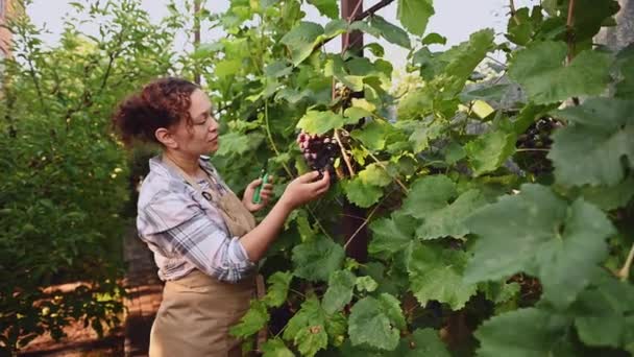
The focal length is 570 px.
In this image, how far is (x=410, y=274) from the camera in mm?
1078

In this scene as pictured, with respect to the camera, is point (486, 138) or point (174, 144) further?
point (174, 144)

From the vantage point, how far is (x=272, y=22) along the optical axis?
1825 millimetres

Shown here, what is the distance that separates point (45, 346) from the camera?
365 centimetres

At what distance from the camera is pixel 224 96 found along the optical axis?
7.45ft

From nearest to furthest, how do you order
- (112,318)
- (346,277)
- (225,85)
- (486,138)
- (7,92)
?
(486,138)
(346,277)
(225,85)
(7,92)
(112,318)

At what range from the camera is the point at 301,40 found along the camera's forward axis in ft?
4.80

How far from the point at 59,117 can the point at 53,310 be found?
1019 millimetres

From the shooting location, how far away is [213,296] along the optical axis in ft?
5.44

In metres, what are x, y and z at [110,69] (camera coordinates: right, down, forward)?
(-1.15, -0.61, 3.20)

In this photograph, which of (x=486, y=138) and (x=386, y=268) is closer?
(x=486, y=138)

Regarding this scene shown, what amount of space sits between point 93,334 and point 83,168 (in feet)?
4.65

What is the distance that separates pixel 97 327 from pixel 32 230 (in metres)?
0.93

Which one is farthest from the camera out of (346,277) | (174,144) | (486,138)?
(174,144)

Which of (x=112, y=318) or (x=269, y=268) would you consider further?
(x=112, y=318)

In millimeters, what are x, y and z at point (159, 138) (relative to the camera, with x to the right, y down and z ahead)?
(-475, -121, 1726)

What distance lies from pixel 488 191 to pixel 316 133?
43 centimetres

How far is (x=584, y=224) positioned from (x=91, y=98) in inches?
117

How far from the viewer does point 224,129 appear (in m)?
2.34

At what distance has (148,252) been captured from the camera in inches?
219

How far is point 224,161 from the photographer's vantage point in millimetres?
2242

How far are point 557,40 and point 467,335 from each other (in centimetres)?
66

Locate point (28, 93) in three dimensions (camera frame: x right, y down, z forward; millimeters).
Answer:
(-1482, -437, 2951)
